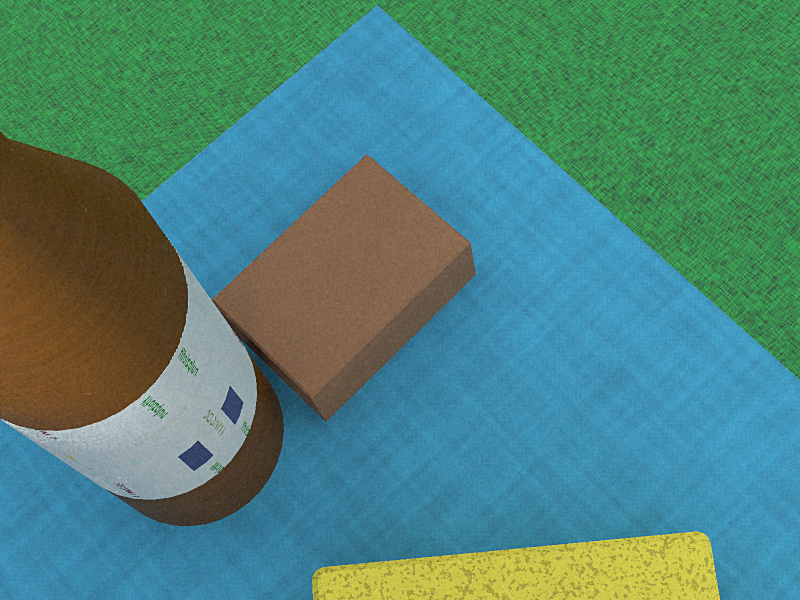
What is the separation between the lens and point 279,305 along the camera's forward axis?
0.398 m

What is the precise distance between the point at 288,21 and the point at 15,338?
3.597 feet

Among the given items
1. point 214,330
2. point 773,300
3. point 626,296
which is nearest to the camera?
point 214,330

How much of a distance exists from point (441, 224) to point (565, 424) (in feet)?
0.245

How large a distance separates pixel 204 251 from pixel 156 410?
13.7cm

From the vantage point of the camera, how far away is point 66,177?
264 mm

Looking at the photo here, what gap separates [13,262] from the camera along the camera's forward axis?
0.249 meters

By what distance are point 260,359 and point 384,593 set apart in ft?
0.323

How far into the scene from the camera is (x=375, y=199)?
40.8 centimetres

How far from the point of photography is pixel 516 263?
424mm

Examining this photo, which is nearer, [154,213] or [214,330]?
[214,330]

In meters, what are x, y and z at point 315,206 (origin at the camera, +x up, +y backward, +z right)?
(0.030, -0.409, -0.027)

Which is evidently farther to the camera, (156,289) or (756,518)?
(756,518)

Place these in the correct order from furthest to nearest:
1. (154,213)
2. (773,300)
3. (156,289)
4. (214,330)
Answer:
(773,300)
(154,213)
(214,330)
(156,289)

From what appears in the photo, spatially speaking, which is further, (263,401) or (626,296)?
(626,296)

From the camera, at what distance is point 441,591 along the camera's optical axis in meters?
0.359

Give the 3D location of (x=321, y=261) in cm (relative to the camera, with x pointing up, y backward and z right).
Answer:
(1.2, -40.2, -2.5)

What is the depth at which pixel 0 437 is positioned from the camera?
16.67 inches

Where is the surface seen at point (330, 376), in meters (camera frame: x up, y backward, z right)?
(-0.023, -0.388, -0.021)

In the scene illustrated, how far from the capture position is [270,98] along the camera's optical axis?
0.459 metres

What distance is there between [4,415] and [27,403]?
1.7cm

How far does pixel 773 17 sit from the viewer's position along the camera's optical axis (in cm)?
125.2

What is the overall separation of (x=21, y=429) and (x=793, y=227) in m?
0.983
